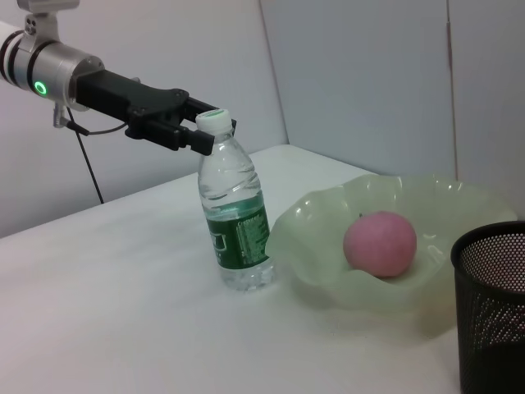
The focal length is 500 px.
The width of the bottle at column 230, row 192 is 58mm.
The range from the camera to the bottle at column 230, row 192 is 456mm.
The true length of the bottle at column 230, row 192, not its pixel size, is 184mm.
